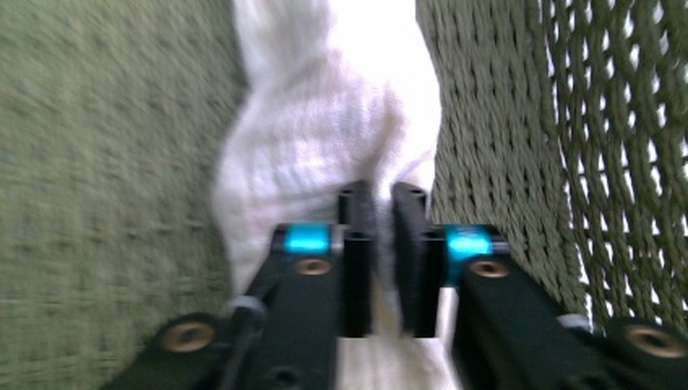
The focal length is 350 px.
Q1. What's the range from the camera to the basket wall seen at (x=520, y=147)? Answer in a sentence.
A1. The estimated depth of the basket wall seen at (x=520, y=147) from the camera is 6.4in.

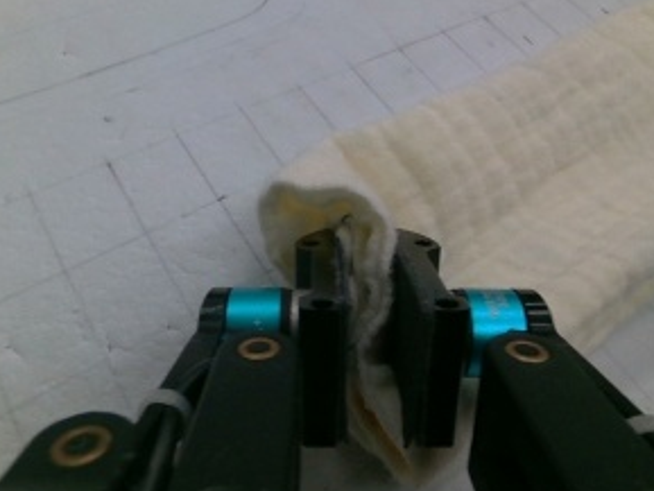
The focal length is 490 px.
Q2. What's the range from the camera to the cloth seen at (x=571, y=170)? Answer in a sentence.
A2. The estimated depth of the cloth seen at (x=571, y=170) from the camera is 5.1in.

